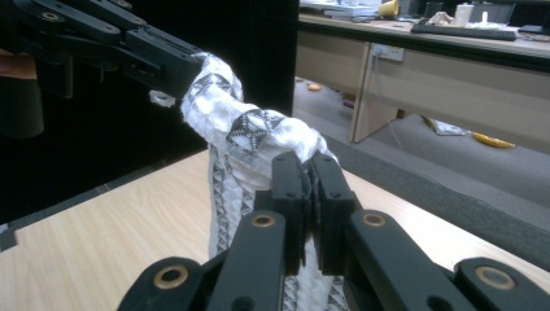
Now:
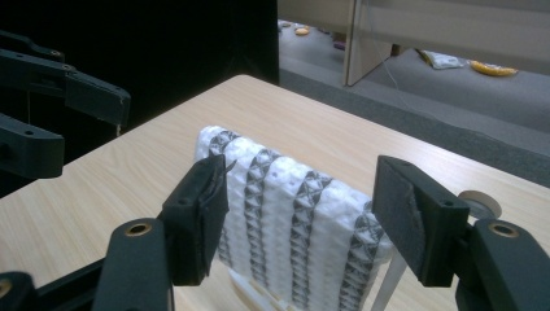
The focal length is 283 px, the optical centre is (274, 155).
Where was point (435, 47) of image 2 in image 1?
[438, 116]
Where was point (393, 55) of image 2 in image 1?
[399, 117]
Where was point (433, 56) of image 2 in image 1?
[437, 122]
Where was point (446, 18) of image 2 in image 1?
[449, 92]
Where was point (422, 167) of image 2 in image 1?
[422, 235]
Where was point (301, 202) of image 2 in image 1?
hidden
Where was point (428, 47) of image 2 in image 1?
[432, 116]
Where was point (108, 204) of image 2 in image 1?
[130, 239]
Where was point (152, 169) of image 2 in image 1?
[173, 210]
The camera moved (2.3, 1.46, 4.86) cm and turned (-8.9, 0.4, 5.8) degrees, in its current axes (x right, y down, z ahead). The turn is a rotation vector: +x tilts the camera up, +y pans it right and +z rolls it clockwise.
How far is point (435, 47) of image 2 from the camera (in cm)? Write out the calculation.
Same point in image 1: (438, 116)
Lens distortion: small
With the camera's turn undone = (438, 116) rotated by (8.9, -0.4, -5.8) degrees = (435, 53)
Disparity in y = 53 - 47 = 6 px, too small to triangulate
Depth ~ 136.4 cm
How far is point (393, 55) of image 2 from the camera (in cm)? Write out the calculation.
Same point in image 1: (399, 117)
Lens distortion: small
With the camera's turn undone = (399, 117) rotated by (8.9, -0.4, -5.8) degrees = (394, 58)
Disparity in y = 58 - 55 = 3 px, too small to triangulate
Depth ~ 205.5 cm
